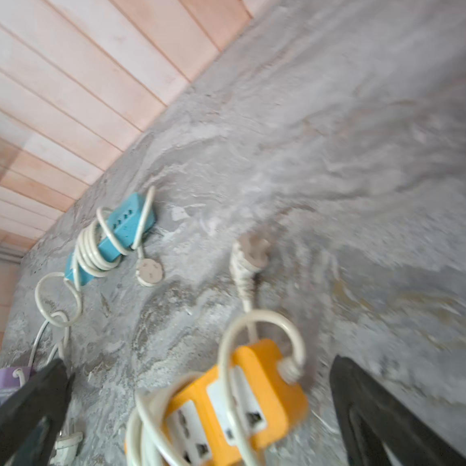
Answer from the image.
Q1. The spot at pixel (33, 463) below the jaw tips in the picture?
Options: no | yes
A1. yes

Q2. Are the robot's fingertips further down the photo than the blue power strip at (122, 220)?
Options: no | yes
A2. yes

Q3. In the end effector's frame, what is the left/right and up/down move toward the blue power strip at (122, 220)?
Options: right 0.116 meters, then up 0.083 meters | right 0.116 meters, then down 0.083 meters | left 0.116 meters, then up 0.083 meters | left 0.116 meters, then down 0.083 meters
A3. left 0.116 meters, then down 0.083 meters

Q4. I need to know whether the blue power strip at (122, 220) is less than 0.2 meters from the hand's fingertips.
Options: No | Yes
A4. No

